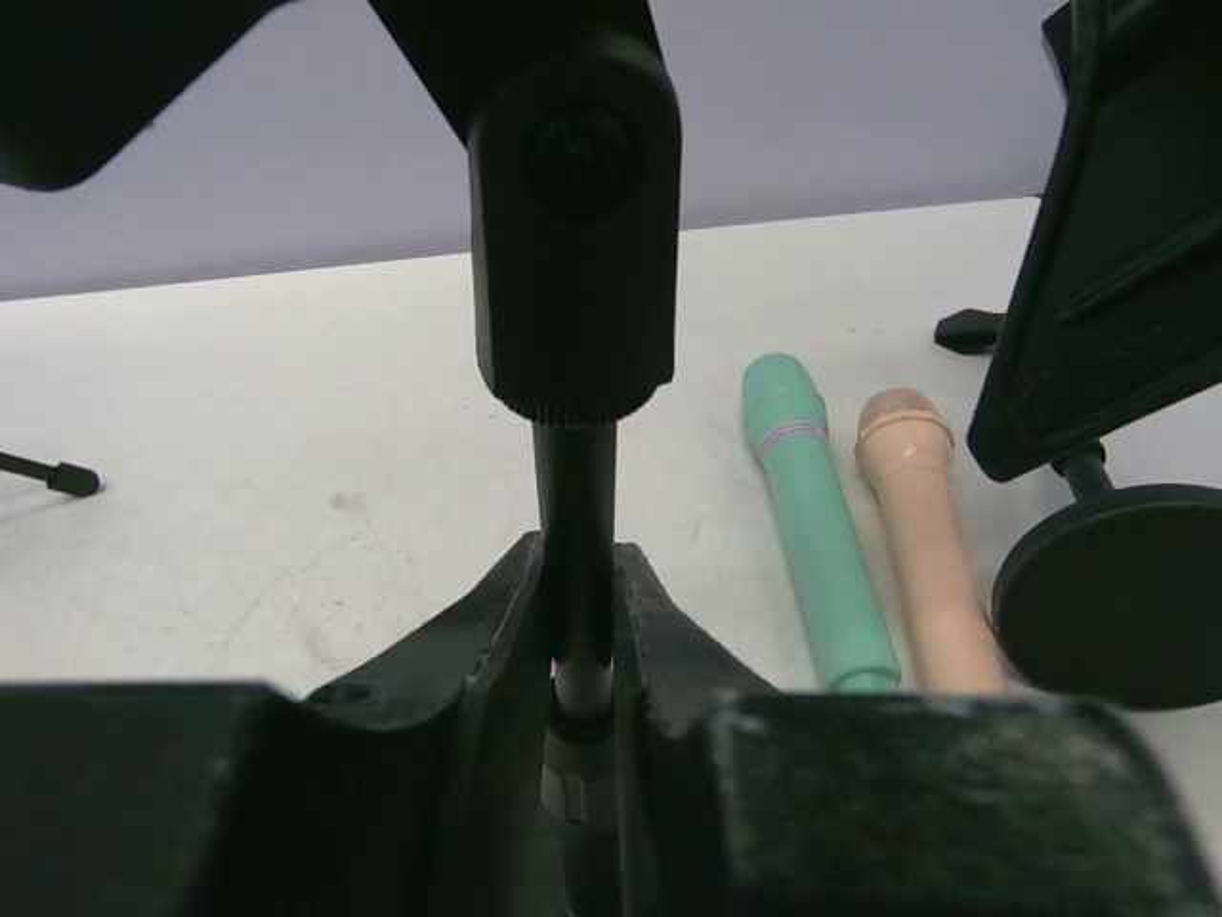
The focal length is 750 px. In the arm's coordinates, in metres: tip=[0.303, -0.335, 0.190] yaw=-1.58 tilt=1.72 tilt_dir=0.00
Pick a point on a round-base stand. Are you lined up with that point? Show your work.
Round-base stand: at (575, 486)
Spot straight below the gripper: (573, 879)
Error right in the image ≈ -0.001 m
Error up in the image ≈ -0.019 m, ignoring height (the point only appears above the landing spot because of the viewpoint)
Image right, in the arm's axes = (cos(yaw), sin(yaw)) = (cos(-1.58), sin(-1.58)) = (-0.009, -1.000)
Image up, in the arm's axes = (-sin(yaw), cos(yaw)) = (1.000, -0.009)
Move = error right · image right + error up · image up = -0.001 · (-0.009, -1.000) + (-0.019) · (1.000, -0.009) = (-0.019, 0.001) m
Target = tip + move = (0.303, -0.335) + (-0.019, 0.001) = (0.284, -0.334) m
Length of the move = √((-0.019)² + 0.001²) = 0.019 m
Lined up (within 0.02 m)? 0.019 < 0.02, so yes
